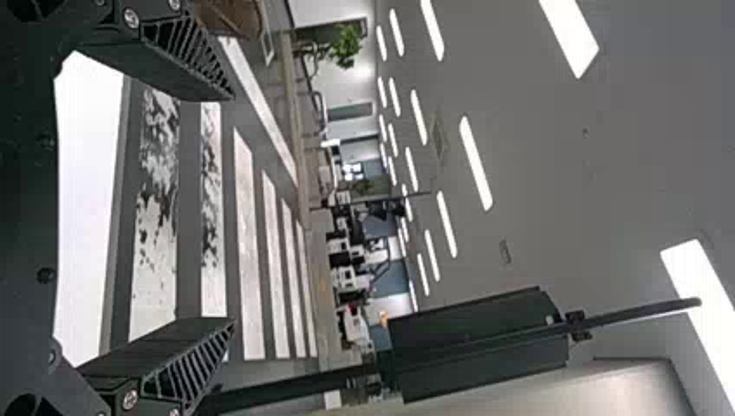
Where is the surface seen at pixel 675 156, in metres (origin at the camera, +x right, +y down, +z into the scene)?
(1.466, -0.241, 1.807)

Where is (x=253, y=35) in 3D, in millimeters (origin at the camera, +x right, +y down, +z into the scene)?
(-671, -967, 2115)

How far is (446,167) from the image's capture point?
5666 mm

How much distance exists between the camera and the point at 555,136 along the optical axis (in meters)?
2.80

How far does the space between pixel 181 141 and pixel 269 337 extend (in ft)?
7.05

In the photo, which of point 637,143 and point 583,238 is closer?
point 637,143

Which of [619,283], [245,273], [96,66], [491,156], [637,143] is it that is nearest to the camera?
[96,66]

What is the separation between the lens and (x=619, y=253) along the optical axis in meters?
2.26

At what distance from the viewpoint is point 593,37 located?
2.21m

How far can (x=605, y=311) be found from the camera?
8.069ft

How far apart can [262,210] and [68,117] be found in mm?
3910

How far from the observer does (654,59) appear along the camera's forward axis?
1.86m

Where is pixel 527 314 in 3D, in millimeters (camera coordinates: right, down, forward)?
(644, 449, 1556)

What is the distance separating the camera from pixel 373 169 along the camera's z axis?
26.097ft

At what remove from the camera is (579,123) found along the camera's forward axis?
249.8cm

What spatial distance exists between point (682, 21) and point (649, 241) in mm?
1090

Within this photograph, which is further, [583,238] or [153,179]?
[583,238]

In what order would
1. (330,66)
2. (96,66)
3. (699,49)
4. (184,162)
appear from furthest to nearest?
(330,66), (184,162), (699,49), (96,66)

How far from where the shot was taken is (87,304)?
510 mm

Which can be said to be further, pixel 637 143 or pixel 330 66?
pixel 330 66

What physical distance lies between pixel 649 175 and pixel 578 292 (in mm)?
1102

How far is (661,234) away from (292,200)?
16.858ft

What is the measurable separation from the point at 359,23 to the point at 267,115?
11.980 feet
